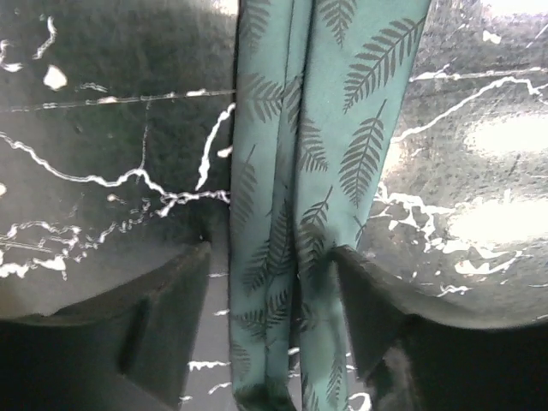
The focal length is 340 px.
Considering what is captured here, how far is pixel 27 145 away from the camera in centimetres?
12.1

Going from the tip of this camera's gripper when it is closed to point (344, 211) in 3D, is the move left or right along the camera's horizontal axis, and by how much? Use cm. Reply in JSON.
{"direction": "right", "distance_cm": 3.1}

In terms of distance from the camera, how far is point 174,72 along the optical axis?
0.119 meters

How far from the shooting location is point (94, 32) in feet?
0.361

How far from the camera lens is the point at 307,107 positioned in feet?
0.403

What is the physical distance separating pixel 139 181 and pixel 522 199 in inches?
7.37

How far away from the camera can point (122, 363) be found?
6.8 cm

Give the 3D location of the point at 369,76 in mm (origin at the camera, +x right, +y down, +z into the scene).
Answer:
(34, -48, 121)

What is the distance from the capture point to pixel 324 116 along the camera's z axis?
125 mm

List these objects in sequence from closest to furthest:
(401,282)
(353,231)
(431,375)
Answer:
(431,375) < (401,282) < (353,231)

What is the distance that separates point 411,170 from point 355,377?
0.133 metres

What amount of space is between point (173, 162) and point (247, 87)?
42mm

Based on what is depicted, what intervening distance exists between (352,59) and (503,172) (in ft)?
0.334

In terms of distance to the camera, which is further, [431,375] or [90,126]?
[90,126]

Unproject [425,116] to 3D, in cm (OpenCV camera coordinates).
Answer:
(6.5, -4.0, 14.3)

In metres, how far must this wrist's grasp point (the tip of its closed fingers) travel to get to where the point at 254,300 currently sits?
0.027

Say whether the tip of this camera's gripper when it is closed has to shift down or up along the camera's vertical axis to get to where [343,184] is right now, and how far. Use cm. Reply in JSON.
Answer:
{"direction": "up", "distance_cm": 2.9}

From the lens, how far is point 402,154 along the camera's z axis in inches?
5.85

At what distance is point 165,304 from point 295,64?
9.1 cm

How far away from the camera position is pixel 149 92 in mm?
121

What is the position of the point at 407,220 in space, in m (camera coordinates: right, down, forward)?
(0.065, 0.006, 0.164)

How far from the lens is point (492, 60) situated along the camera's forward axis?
0.451 feet

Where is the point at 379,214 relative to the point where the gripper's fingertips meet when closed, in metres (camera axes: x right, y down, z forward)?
(0.052, -0.016, 0.011)

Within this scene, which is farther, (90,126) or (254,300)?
(254,300)

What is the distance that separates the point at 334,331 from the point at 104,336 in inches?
4.59

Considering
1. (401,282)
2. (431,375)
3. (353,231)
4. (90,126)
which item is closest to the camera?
(431,375)

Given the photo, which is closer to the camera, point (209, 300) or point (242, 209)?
point (242, 209)
